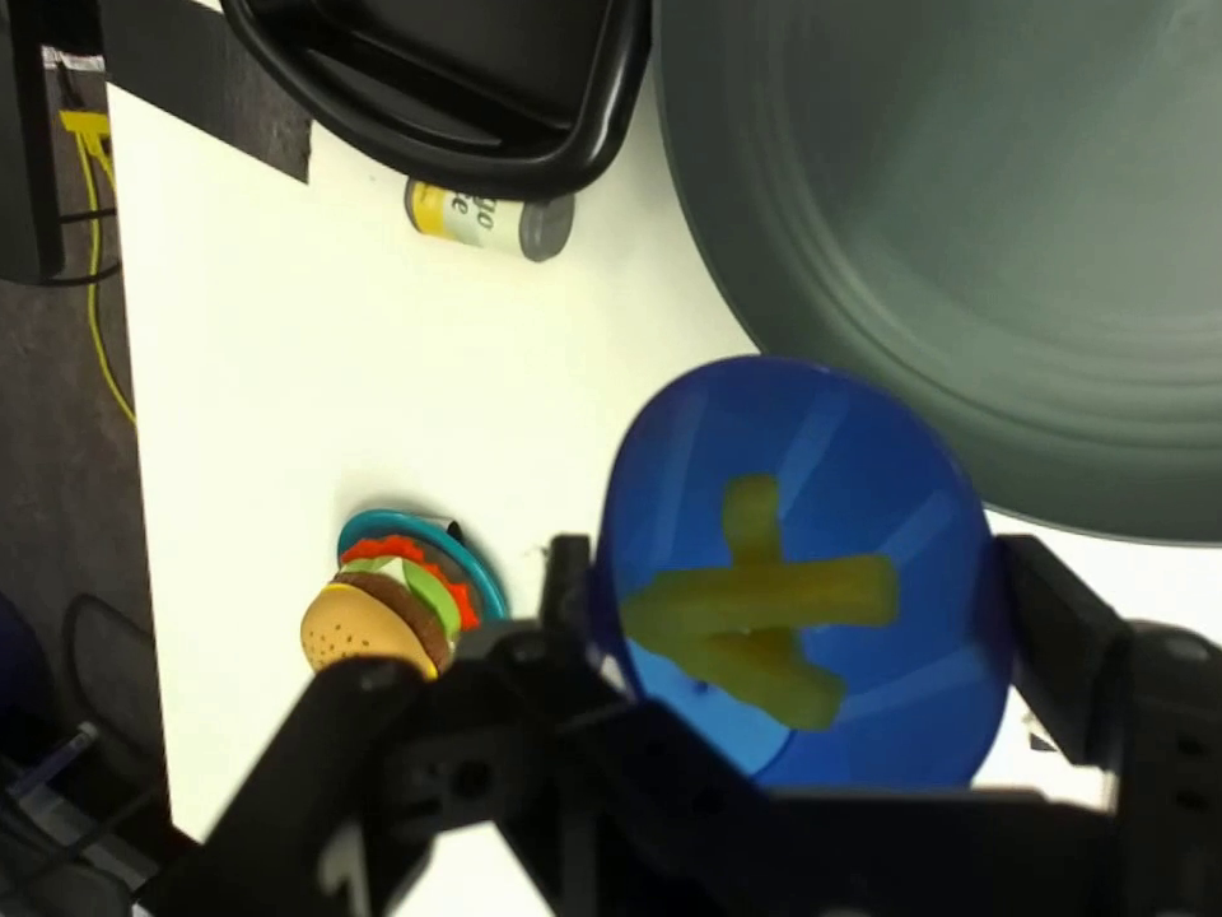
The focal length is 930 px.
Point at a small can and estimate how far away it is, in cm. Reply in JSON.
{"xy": [523, 227], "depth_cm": 30.4}
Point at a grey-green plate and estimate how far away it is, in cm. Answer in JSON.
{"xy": [1055, 205], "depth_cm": 25.1}
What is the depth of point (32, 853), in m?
2.667
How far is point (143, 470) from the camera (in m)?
0.525
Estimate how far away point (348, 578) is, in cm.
41.4
